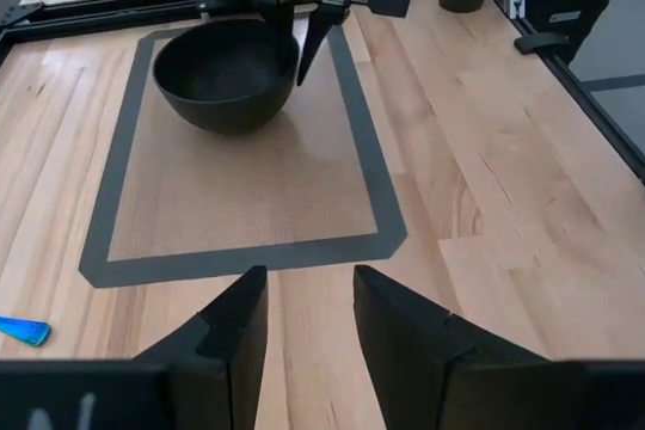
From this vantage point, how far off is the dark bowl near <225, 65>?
45.0 cm
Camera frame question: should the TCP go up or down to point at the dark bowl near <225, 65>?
up
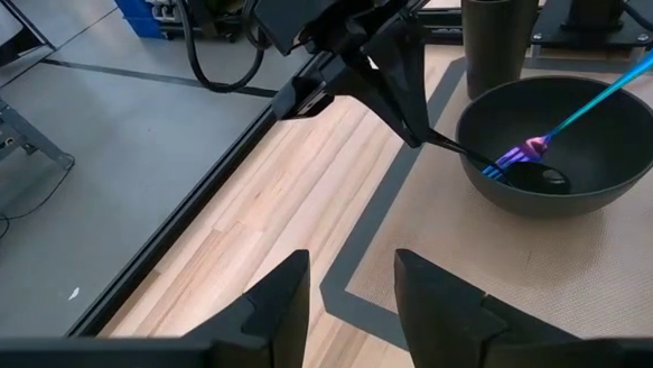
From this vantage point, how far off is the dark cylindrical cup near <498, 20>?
36.0 cm
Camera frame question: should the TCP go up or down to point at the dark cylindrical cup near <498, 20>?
up
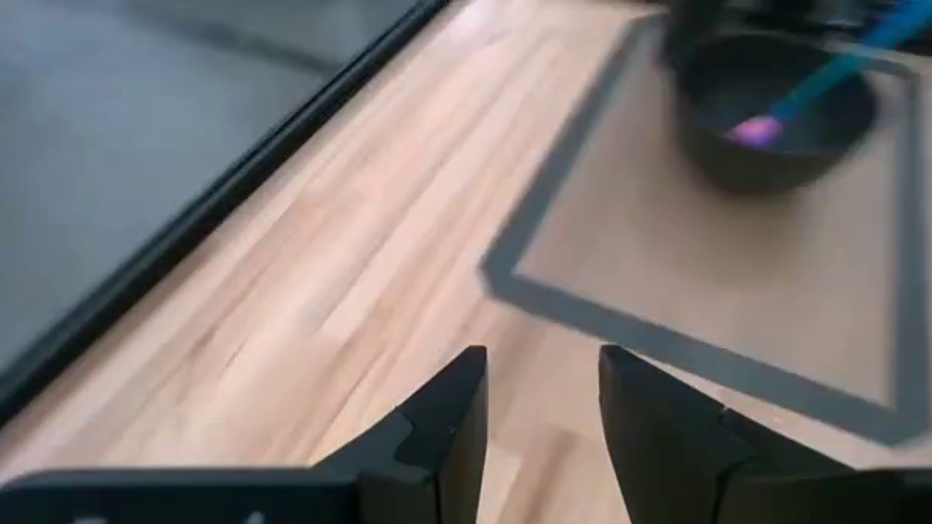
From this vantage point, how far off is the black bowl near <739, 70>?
41.7 cm
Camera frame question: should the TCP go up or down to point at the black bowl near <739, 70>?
up
